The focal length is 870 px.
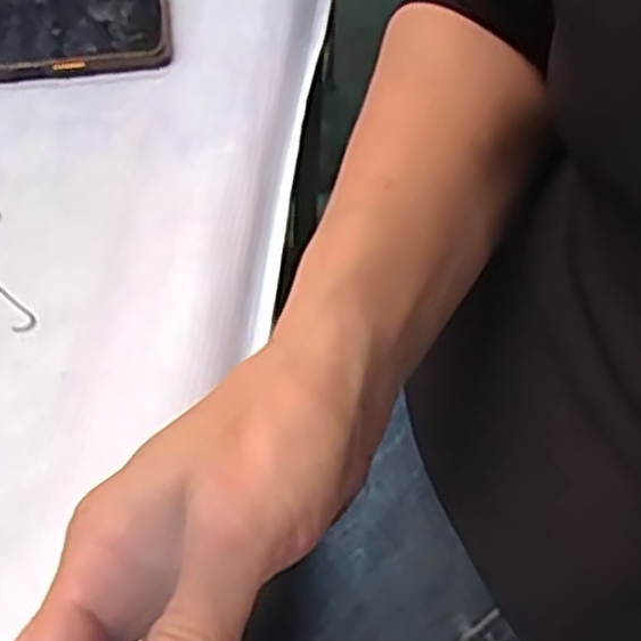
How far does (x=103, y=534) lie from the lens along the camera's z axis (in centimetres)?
20.1

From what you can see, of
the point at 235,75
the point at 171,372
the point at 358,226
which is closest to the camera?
the point at 358,226

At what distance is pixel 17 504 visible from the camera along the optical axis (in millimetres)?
348

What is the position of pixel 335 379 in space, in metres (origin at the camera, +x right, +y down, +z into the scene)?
(0.004, 0.015, 0.227)

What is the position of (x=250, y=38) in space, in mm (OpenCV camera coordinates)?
(-43, -169, 519)

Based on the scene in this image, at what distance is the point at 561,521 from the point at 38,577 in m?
0.201

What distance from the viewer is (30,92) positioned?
1.614ft

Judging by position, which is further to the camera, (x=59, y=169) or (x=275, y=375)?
(x=59, y=169)

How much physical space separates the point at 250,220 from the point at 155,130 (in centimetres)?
8.3

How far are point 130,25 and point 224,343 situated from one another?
0.233 m

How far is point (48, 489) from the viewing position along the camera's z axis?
0.350m

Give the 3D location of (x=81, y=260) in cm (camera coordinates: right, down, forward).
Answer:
(-11.8, -3.0, 42.1)

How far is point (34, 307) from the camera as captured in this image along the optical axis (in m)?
0.405

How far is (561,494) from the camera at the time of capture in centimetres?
32.6

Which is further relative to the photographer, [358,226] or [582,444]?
[582,444]

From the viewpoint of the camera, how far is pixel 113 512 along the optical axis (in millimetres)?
202

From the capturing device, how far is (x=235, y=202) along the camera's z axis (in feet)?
1.468

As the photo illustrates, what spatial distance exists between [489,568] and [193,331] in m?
0.165

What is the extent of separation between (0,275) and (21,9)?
201 millimetres

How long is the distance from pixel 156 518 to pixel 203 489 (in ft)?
0.047

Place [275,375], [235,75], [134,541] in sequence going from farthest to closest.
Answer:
[235,75]
[275,375]
[134,541]

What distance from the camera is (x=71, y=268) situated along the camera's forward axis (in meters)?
0.418

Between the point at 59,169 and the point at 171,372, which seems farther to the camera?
the point at 59,169
